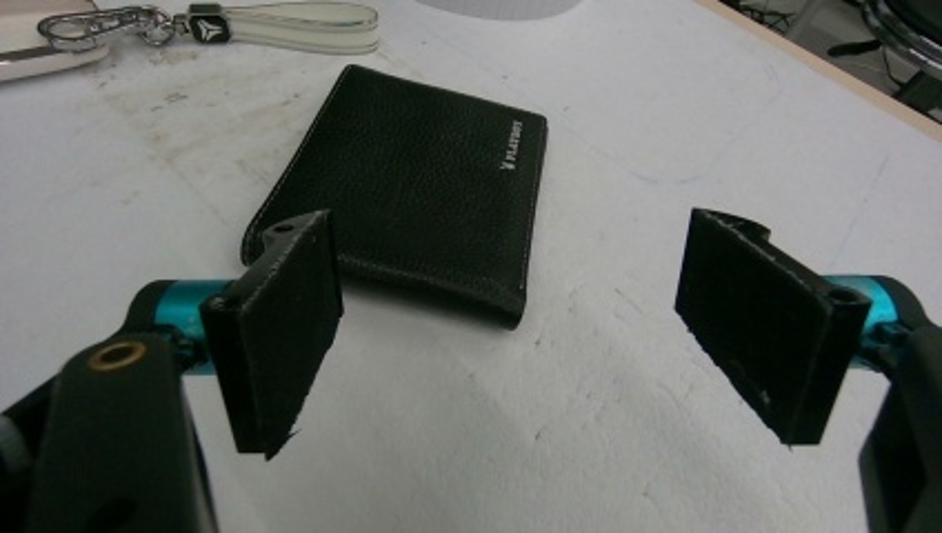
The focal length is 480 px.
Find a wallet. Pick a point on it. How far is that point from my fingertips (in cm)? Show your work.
Where the fingertips would meet: pixel (508, 302), depth ≈ 11.2 cm
Wallet: pixel (416, 185), depth ≈ 18.5 cm
Ahead = object depth - fingertip depth = 18.5 - 11.2 = 7.3 cm
Right of the fingertips ≈ -2.9 cm
Down from the fingertips ≈ -4.0 cm
Total distance = √(ahead² + right² + down²) = √(7.3² + (-2.9)² + (-4.0)²) = 8.8 cm
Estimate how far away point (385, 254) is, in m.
0.16
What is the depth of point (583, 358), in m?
0.17
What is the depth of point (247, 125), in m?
0.21
